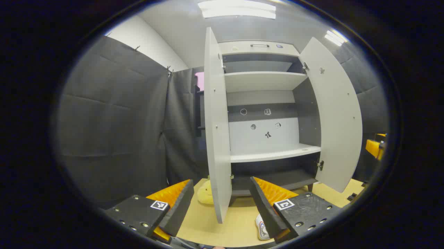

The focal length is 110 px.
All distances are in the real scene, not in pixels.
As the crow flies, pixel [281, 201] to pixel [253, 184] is 0.050 metres.
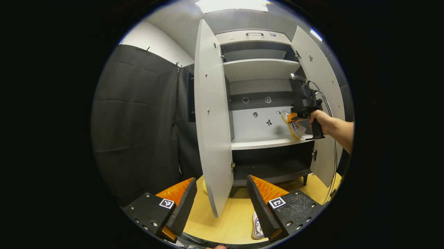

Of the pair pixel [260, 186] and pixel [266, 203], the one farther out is pixel [260, 186].
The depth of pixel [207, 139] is 0.259 metres.
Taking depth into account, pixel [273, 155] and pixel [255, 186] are 0.601 metres apart.
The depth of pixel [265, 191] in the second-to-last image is 0.093 metres.
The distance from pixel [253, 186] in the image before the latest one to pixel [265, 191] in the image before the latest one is 0.022 metres.
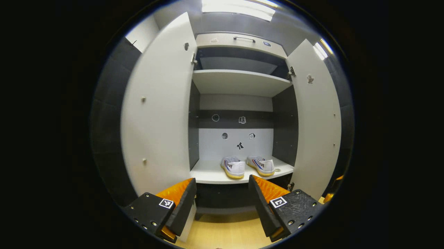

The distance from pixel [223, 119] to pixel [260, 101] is 0.287 metres.
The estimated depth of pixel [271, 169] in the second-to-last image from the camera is 0.523 metres.
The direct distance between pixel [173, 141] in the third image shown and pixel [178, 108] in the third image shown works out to 0.107 metres.
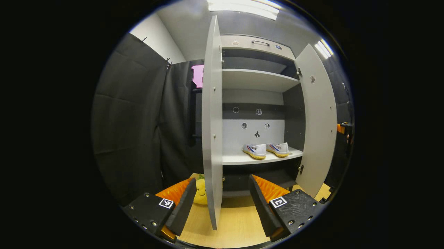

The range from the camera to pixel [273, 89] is 0.664 metres.
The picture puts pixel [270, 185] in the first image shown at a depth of 0.100 metres.
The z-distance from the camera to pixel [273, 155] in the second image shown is 0.622 metres.
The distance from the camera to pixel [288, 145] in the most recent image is 0.679 metres.
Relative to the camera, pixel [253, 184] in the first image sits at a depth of 0.114 metres.
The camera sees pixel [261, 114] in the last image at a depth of 0.722 metres.
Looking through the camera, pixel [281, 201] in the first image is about 0.066 metres away.
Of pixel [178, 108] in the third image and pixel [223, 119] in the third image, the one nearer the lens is pixel [178, 108] in the third image.
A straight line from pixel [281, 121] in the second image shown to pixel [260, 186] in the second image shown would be 0.632 metres long.
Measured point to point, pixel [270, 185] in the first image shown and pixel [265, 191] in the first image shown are 0.011 metres apart.
